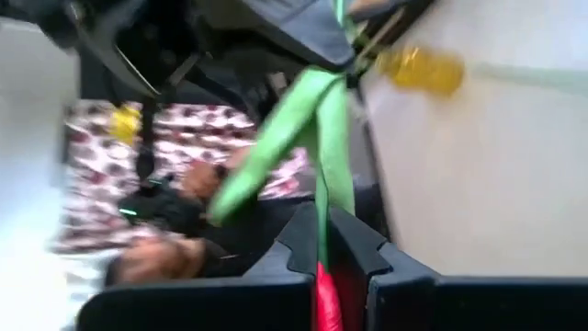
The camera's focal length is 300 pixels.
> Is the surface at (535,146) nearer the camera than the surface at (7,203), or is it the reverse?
the surface at (535,146)
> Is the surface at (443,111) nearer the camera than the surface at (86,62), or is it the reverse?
the surface at (443,111)
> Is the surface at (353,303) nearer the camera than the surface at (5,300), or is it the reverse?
the surface at (353,303)
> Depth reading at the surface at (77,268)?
roughly 6.2 feet
